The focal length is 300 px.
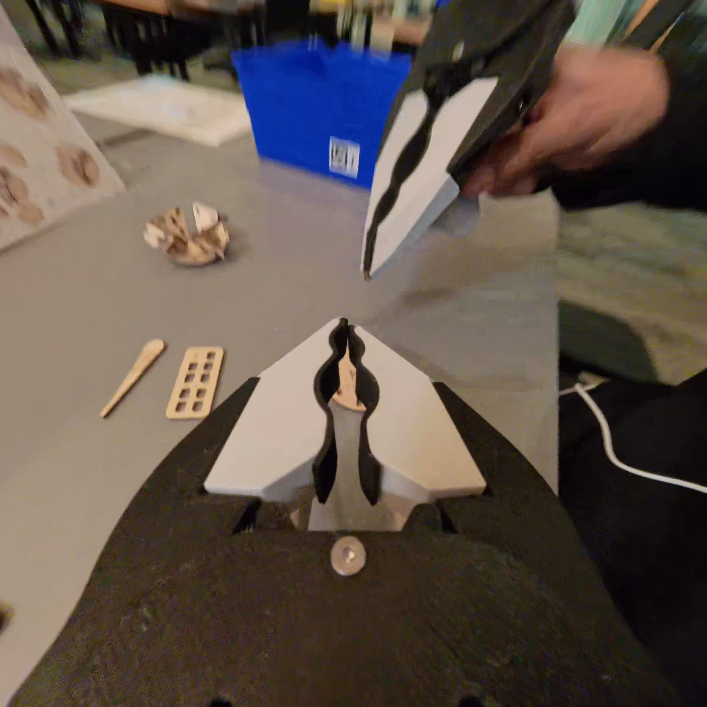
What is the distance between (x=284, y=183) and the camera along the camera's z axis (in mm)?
381

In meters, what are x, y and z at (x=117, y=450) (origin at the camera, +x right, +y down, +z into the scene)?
(-0.132, 0.054, 0.166)

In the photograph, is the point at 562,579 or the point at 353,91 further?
the point at 353,91

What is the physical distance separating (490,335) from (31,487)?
308mm

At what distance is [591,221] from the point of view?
197.5 cm

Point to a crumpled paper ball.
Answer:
(187, 235)

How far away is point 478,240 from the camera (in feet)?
1.122

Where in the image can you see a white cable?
(608, 441)

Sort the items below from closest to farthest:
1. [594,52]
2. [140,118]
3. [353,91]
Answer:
[594,52] → [353,91] → [140,118]

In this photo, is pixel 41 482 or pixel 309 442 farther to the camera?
pixel 41 482

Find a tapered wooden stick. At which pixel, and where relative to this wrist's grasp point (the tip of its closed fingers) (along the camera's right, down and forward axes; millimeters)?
(132, 376), offset (-141, 29, 37)

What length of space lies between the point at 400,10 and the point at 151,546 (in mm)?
5874

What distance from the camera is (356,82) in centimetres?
46.8

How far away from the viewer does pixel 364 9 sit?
9.818 feet

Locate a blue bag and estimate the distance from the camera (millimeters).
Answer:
[317, 111], 339 millimeters

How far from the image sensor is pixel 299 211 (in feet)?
1.125

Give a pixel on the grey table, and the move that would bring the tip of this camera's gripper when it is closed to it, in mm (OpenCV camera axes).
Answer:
[267,298], offset (-72, -32, 98)

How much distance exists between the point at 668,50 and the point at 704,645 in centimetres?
26.6

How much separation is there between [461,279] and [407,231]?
0.510 ft

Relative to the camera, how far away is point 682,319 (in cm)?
141.7

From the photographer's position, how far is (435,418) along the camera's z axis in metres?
0.082

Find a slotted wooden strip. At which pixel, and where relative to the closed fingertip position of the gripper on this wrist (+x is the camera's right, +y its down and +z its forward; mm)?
(196, 383), offset (-102, 34, 39)

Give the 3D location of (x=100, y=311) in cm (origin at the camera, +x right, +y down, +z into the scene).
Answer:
(-19.1, -3.2, 22.4)
